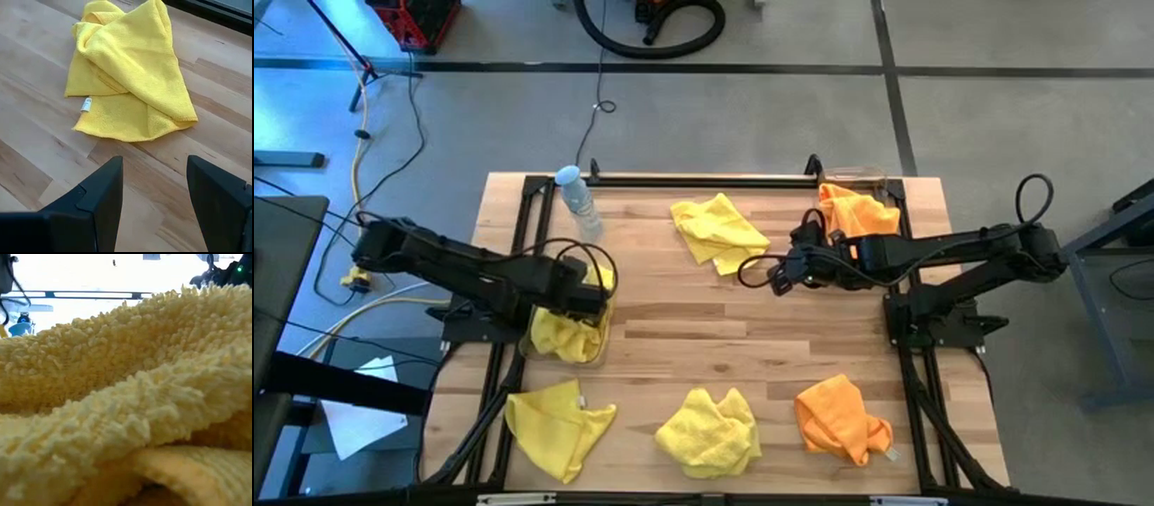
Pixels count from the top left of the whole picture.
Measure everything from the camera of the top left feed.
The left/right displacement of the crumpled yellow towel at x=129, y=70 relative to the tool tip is 0.8in to the left.
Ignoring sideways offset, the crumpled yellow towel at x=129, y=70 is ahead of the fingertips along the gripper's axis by 8.0in.
